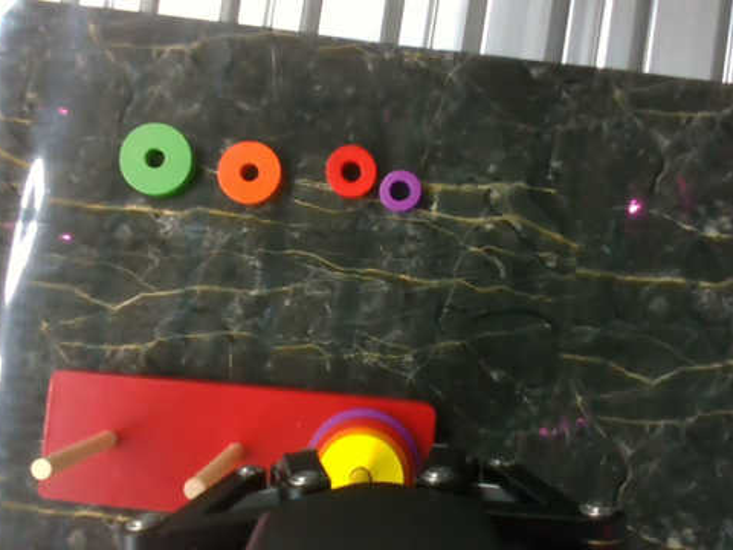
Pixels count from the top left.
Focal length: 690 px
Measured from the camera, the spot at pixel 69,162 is 34cm away.
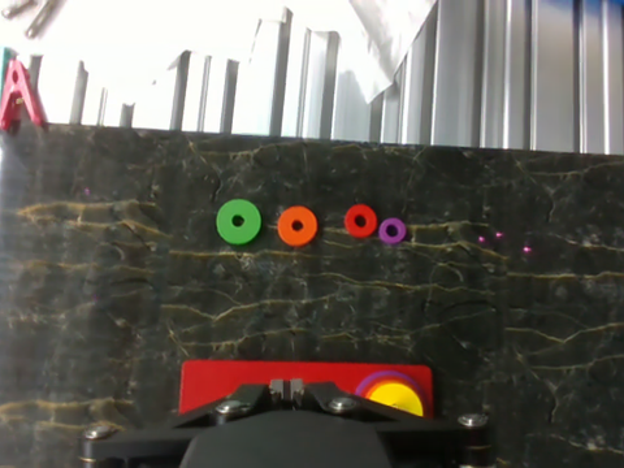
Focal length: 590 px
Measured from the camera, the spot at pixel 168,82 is 47cm away.
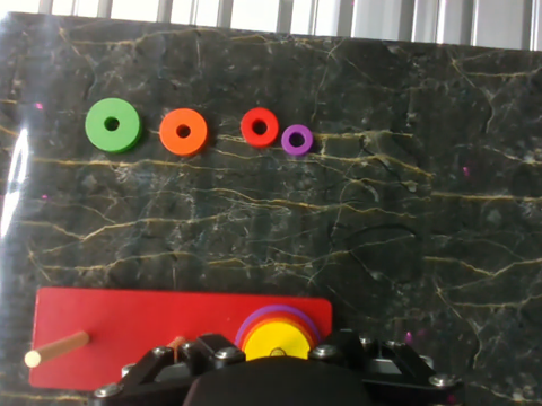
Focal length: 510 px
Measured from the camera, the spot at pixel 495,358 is 31cm away.
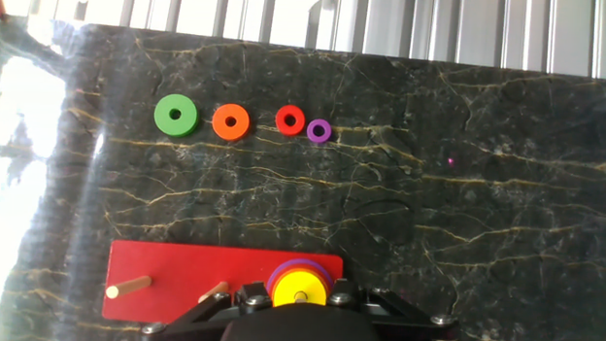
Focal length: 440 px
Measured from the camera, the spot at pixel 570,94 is 36cm away.
